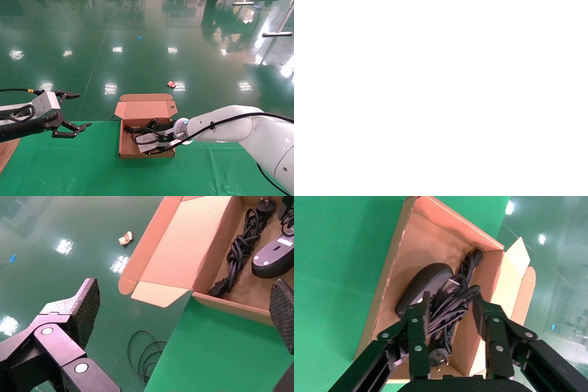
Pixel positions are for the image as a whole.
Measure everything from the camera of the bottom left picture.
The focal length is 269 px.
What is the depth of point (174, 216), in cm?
62.0
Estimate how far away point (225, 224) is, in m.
0.51
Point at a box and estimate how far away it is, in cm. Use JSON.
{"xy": [178, 252], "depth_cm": 54.4}
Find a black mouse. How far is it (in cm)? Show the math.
Position in the image: (276, 254)
Endpoints: (271, 241), (291, 267)
Span in pixels = sqrt((291 - 271)**2 + (267 - 241)**2) = 33 px
True span ~ 5.2 cm
Distance = focal length * true span / span in pixels = 269 * 5.2 / 33 = 42.4 cm
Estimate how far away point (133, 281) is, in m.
0.59
